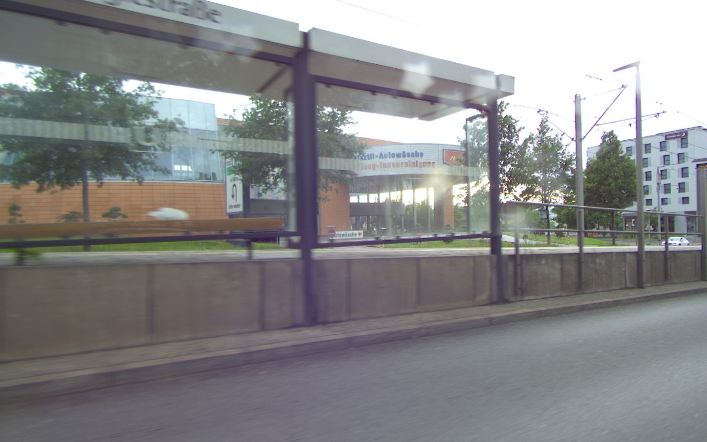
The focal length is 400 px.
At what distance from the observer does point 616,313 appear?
669 cm

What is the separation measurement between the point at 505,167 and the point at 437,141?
2807cm

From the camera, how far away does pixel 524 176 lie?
121 ft

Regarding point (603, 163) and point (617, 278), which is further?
point (603, 163)

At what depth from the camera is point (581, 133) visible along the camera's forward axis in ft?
58.2

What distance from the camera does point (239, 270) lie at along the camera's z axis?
468 centimetres

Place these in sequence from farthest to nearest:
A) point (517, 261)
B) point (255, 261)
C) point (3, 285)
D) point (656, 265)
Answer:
point (656, 265), point (517, 261), point (255, 261), point (3, 285)

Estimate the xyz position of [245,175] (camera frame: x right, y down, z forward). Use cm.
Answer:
(-691, -278, 2551)

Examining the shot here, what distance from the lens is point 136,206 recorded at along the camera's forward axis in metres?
31.3

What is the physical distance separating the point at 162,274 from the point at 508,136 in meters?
36.2

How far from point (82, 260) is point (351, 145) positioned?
71.0ft

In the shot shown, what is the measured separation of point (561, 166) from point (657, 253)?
3567cm

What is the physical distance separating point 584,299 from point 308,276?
5.39m

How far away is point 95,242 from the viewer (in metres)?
3.92

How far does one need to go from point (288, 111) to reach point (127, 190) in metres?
31.3

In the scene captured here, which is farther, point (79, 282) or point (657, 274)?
point (657, 274)

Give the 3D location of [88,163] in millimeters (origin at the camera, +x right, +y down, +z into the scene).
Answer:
(-14109, -2923, 21344)

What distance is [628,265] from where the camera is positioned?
30.2ft

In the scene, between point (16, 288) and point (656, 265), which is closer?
point (16, 288)

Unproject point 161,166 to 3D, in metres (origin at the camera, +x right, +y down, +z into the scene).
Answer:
(-10.58, -2.88, 22.09)

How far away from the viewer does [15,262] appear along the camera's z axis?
414cm

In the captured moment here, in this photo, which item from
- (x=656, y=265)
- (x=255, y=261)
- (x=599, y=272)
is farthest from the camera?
(x=656, y=265)

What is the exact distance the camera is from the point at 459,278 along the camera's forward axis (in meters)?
6.48
